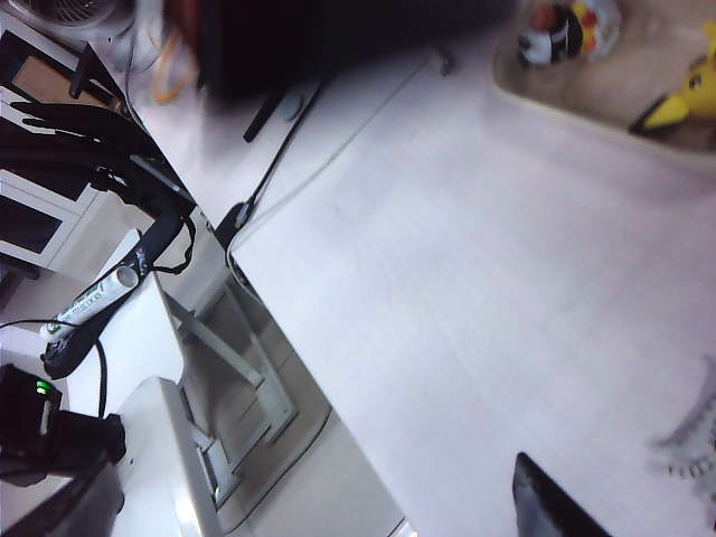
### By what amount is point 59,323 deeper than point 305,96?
96.9 cm.

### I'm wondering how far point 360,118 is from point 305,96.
11.2 cm.

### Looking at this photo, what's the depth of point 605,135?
31.4 cm.

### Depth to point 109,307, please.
152.3 cm.

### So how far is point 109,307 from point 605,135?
152.6 cm.

